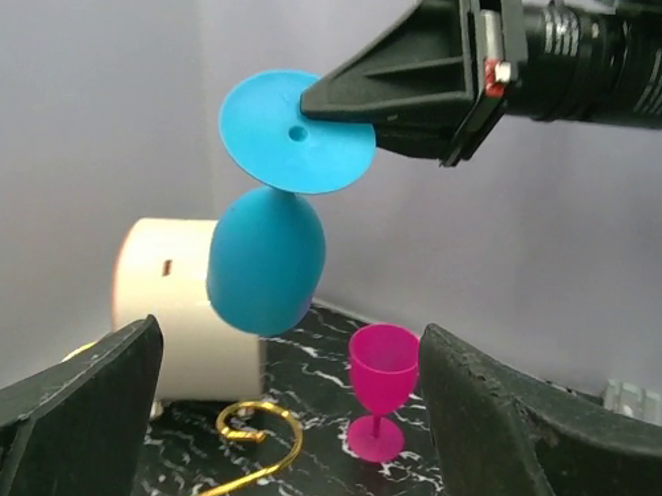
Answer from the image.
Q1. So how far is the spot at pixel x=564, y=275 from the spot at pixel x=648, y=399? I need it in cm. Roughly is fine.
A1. About 22 centimetres.

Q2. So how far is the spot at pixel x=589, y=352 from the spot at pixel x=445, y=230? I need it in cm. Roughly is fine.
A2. About 28 centimetres.

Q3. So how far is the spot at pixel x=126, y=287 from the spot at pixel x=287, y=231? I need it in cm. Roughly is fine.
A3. About 35 centimetres.

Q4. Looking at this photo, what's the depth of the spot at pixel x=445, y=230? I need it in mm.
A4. Estimated at 800 millimetres.

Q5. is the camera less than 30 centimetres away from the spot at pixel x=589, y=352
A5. No.

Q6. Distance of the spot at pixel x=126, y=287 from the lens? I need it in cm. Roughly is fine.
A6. About 57 centimetres from the camera.

